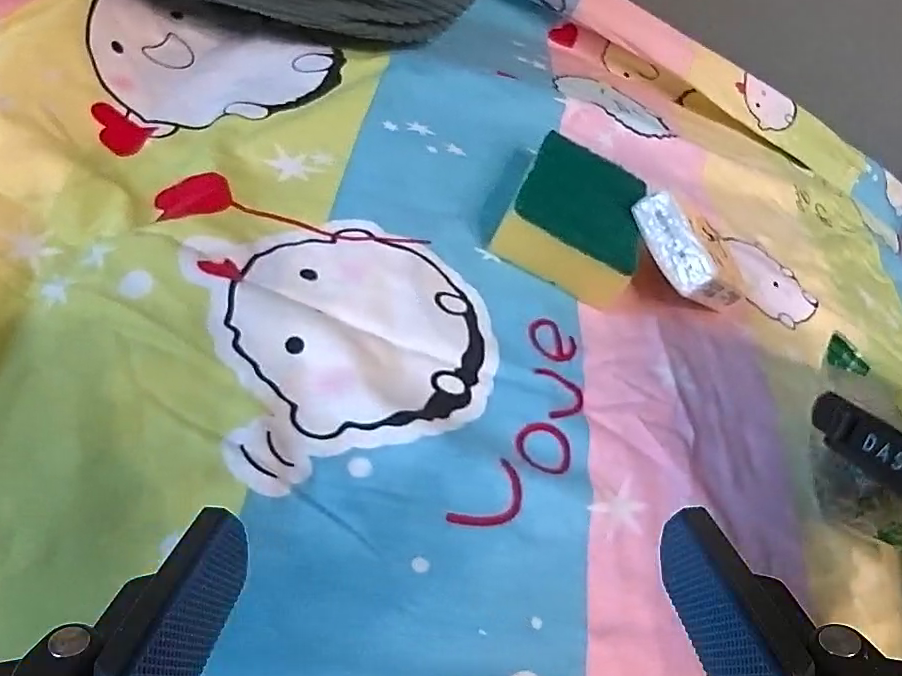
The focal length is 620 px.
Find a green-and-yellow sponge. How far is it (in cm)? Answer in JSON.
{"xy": [570, 230], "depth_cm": 26.8}
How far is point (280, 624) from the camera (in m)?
0.16
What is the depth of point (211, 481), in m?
0.17
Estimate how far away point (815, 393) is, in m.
0.32
